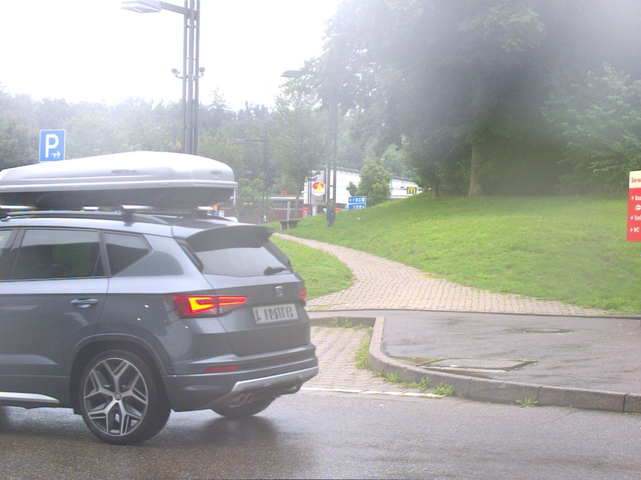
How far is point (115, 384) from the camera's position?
9.28m

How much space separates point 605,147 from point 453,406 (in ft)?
103

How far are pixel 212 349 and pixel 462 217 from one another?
3052cm

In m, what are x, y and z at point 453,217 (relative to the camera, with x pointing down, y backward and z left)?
(-0.63, -39.48, -3.81)

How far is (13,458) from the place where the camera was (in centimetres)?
897

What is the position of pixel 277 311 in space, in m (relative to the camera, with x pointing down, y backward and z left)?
(0.47, -9.15, 0.29)

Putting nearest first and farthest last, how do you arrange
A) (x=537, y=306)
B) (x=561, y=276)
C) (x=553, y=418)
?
1. (x=553, y=418)
2. (x=537, y=306)
3. (x=561, y=276)

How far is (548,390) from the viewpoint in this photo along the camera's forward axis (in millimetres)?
11309

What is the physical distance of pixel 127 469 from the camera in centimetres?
857

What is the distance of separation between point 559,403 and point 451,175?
1555 inches

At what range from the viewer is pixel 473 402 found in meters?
11.9

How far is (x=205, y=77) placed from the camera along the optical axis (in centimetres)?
2315

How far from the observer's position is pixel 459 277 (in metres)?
26.6

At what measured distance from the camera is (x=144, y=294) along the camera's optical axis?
30.2 feet

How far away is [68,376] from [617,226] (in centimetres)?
2434

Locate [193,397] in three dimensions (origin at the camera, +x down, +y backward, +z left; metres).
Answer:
(1.02, -8.96, 0.83)

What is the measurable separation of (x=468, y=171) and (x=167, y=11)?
94.9ft

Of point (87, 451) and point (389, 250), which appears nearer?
point (87, 451)

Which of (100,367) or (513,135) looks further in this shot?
(513,135)

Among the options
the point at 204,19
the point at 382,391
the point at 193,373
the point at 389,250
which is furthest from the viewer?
the point at 389,250

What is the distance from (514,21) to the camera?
40.7m

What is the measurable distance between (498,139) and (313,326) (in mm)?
37168

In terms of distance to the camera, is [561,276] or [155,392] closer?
[155,392]
